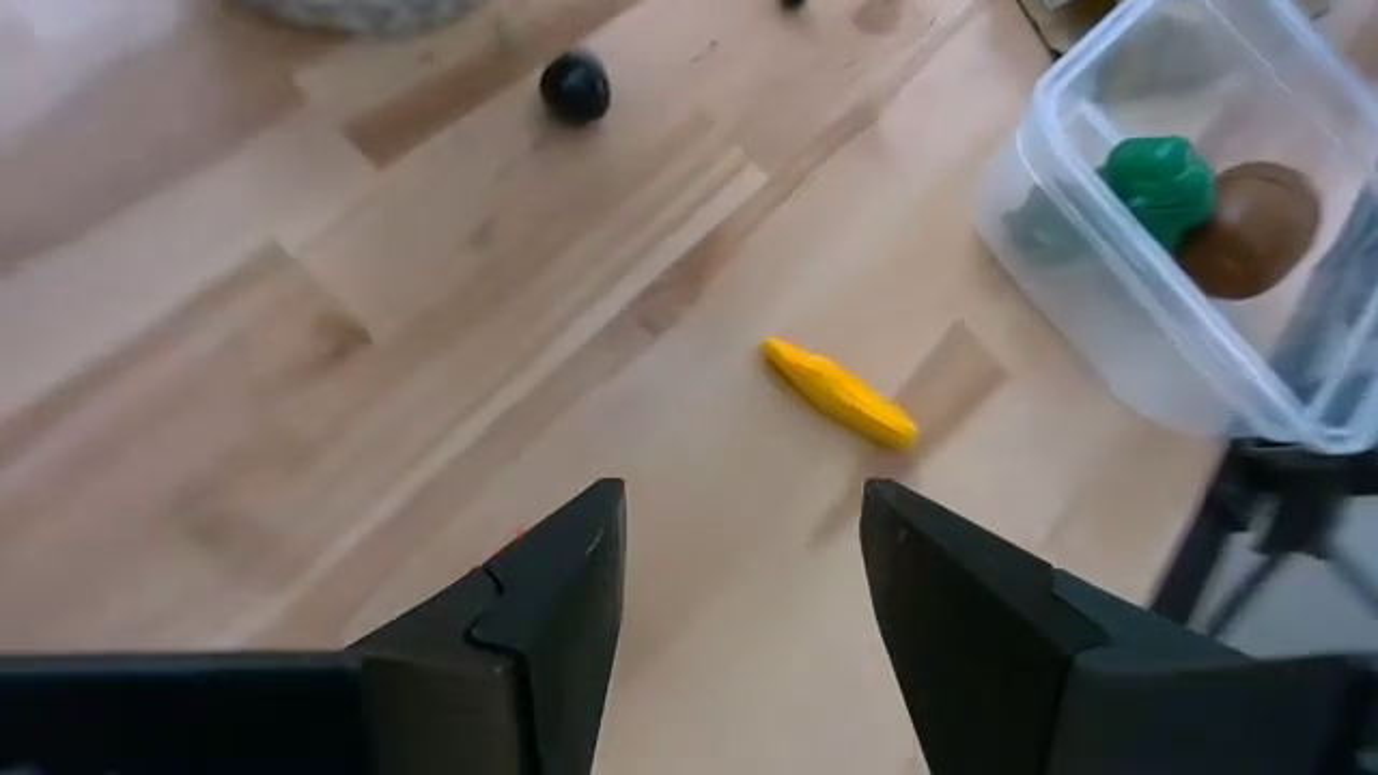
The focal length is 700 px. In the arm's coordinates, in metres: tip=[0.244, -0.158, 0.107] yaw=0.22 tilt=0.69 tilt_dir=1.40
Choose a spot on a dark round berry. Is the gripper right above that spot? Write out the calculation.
Dark round berry: at (575, 89)
Where the gripper would land: (608, 557)
Gap right in the picture ≈ -0.021 m
Gap up in the picture ≈ 0.157 m
Picture right, in the arm's axes = (cos(yaw), sin(yaw)) = (cos(0.22), sin(0.22)) = (0.976, 0.218)
Picture up, in the arm's axes = (-sin(yaw), cos(yaw)) = (-0.218, 0.976)
Move = gap right · picture right + gap up · picture up = -0.021 · (0.976, 0.218) + 0.157 · (-0.218, 0.976) = (-0.055, 0.149) m
Target = tip + move = (0.244, -0.158) + (-0.055, 0.149) = (0.189, -0.009) m
Distance to move = √((-0.055)² + 0.149²) = 0.159 m
Lined up (within 0.02 m)? 0.159 ≥ 0.02, so no
